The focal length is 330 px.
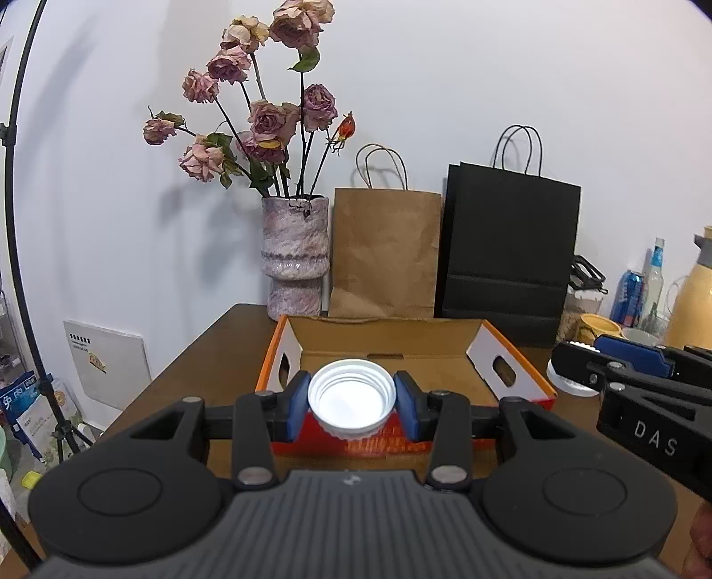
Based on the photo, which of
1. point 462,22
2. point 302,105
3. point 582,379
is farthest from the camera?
point 462,22

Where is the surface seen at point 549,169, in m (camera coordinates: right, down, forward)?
(0.424, -0.275, 0.591)

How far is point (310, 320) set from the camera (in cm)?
50.9

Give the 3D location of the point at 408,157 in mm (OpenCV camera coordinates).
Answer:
(110, -279, 620)

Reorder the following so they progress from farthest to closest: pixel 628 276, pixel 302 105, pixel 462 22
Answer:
pixel 628 276
pixel 462 22
pixel 302 105

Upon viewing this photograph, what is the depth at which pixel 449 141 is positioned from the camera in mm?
600

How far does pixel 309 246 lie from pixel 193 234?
1.103 ft

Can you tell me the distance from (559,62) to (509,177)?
1.212ft

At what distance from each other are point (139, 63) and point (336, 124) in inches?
23.55

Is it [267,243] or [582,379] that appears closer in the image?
[582,379]

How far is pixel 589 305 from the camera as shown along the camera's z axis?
1.849 ft

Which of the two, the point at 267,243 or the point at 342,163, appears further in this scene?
the point at 342,163

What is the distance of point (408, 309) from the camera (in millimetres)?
633

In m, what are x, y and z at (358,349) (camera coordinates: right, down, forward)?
(0.007, 0.084, 0.532)

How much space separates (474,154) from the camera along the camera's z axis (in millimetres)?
602

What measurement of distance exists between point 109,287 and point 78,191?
32.1 centimetres

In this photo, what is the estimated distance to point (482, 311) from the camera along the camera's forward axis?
588 millimetres

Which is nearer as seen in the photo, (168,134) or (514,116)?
(168,134)

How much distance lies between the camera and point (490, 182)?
52.4 cm

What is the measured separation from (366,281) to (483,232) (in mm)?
239

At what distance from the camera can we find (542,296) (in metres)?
0.565

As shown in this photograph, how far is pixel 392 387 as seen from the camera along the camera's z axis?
143 millimetres

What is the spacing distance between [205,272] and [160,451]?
75.8cm
